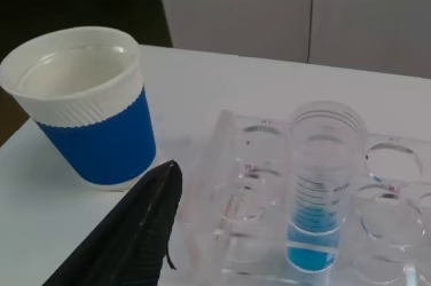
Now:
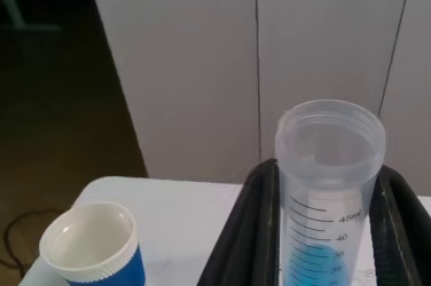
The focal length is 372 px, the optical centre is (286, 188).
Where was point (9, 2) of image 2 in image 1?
out of view
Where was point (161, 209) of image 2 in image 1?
[183, 81]
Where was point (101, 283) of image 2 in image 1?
[85, 132]
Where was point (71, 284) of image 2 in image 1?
[45, 131]
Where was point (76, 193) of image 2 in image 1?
hidden
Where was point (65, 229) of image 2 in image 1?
[47, 60]
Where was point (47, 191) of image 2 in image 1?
hidden
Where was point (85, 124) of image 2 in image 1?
hidden
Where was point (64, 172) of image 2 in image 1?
hidden
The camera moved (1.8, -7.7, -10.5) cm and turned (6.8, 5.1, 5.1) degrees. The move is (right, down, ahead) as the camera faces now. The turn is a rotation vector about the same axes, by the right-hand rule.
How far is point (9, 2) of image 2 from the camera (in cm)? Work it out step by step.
Match in image 1: out of view, so can't triangulate
Depth ≈ 271.6 cm
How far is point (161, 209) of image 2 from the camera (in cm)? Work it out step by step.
Match in image 1: (183, 81)
Lens distortion: small
Without the rotation = (183, 81) rotated by (-6.8, -5.1, -5.1) degrees = (142, 136)
Parallax in y = 136 − 209 = -73 px
Pixels from centre = 136 − 188 = -52 px
Depth = (focal length × move down − pixels from centre × move ahead) / parallax = (372 × (-7.7) − (-52) × (-10.5)) / (-73) = (-2864.4 − 546) / (-73) = -3410.4 / (-73) = 46.7 cm
